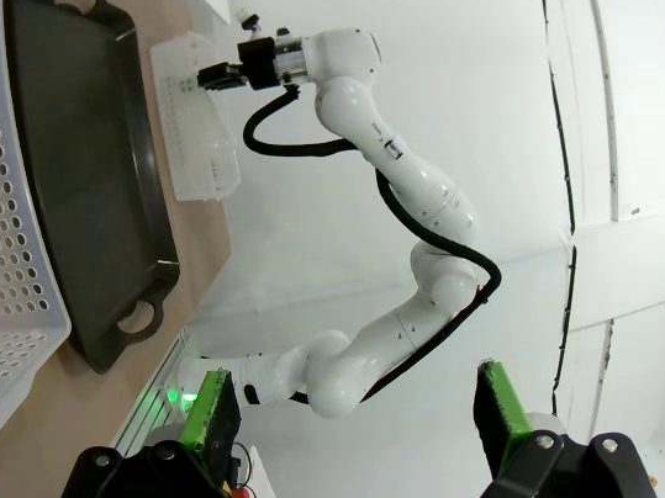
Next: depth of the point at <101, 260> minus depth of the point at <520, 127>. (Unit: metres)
-0.99m
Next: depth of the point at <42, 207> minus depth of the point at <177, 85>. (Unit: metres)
-0.32m
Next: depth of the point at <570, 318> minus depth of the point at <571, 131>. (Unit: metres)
0.24m
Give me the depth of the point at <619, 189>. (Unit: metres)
1.47m
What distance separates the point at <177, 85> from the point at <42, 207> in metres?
0.40m
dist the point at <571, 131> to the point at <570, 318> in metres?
0.76m
